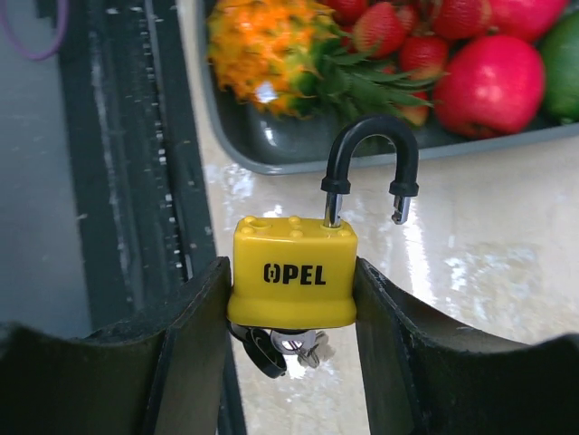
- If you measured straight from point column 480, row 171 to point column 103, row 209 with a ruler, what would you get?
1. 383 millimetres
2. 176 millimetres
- 1
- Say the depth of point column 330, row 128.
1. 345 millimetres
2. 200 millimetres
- 1
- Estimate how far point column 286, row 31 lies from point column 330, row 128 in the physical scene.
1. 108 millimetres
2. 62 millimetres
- 1
